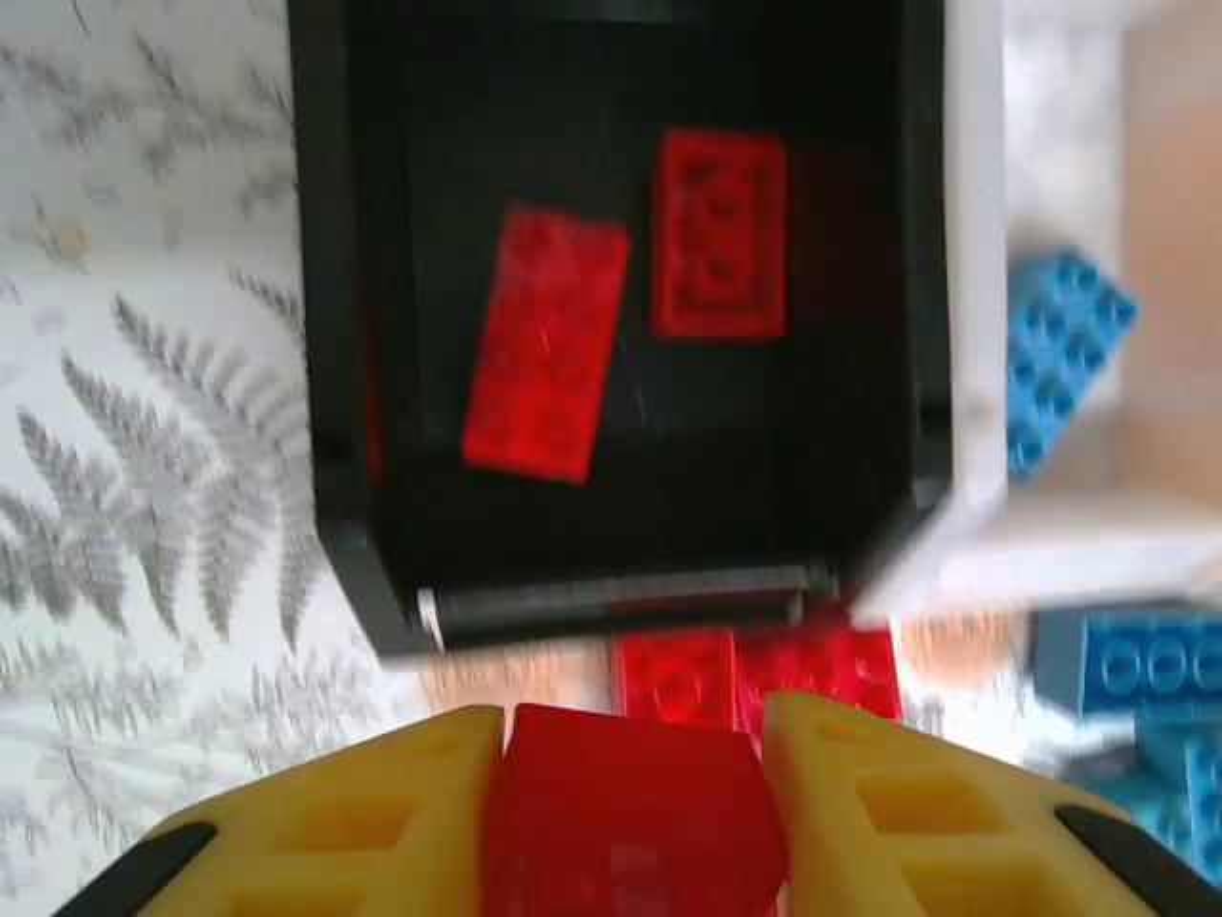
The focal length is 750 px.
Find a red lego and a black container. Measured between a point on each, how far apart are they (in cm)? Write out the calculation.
Red lego: pixel (558, 285), depth ≈ 18.7 cm
Black container: pixel (760, 469), depth ≈ 21.7 cm
Offset in the image plane ≈ 7.3 cm
Depth offset = 21.7 - 18.7 = 3.0 cm
Total distance = √(offset in the image plane² + depth offset²) = √(7.3² + 3.0²) = 7.9 cm
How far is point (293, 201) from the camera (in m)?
0.197
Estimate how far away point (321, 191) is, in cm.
12.6
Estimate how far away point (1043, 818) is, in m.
0.062
